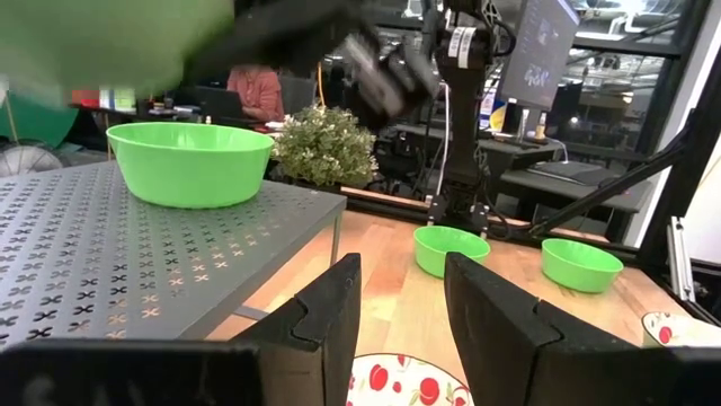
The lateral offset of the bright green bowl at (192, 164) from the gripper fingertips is 5.4 inches to the left.
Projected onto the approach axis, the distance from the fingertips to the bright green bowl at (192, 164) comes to 6.6 inches.
